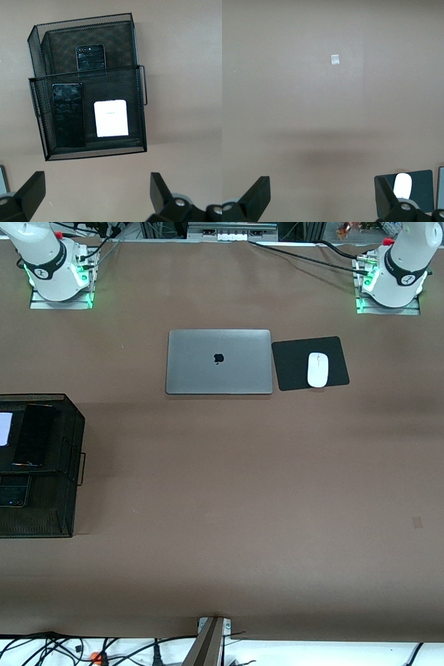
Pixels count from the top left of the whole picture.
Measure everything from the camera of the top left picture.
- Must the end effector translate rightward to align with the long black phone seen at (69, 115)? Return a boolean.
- False
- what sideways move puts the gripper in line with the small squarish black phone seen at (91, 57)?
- Left 0.037 metres.
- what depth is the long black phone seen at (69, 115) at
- Approximately 0.424 metres.
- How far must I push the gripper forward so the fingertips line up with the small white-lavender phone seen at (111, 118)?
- Approximately 0.253 metres.
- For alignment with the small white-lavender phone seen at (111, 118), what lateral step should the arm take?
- Right 0.013 metres.
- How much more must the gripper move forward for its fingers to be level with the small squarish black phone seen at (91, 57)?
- Approximately 0.305 metres.
